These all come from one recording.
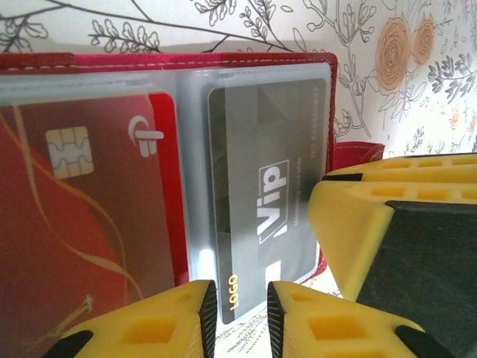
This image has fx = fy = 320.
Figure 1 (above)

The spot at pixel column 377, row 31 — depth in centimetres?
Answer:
16.0 cm
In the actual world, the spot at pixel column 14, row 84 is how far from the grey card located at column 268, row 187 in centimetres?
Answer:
7.8 cm
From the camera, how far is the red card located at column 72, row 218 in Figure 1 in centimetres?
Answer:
7.4 cm
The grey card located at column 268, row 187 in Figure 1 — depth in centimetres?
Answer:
11.4 cm
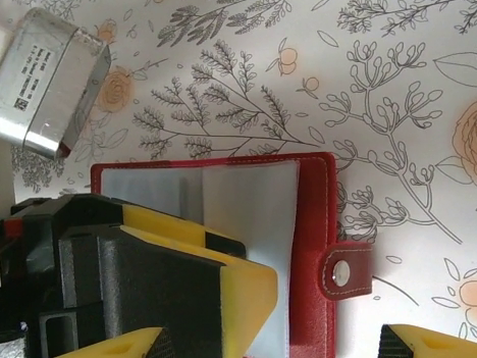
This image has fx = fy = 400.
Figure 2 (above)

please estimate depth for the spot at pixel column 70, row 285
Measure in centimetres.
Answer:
11.7 cm
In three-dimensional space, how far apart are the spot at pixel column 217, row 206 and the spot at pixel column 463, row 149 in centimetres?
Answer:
12.0 cm
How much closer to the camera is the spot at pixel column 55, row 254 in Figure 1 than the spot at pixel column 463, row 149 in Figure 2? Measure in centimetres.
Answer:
8.9 cm
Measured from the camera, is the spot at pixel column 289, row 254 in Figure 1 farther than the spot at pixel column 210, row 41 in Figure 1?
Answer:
yes
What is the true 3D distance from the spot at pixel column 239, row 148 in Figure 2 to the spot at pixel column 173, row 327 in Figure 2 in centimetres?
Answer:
11.6 cm
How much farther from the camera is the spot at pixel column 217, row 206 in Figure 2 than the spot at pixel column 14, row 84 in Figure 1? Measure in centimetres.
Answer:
14.8 cm
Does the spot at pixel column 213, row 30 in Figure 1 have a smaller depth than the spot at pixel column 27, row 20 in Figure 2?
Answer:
yes
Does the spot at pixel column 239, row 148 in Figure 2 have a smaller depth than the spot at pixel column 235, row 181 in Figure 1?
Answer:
no
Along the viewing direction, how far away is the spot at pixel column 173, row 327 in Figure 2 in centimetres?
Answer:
12.0 cm
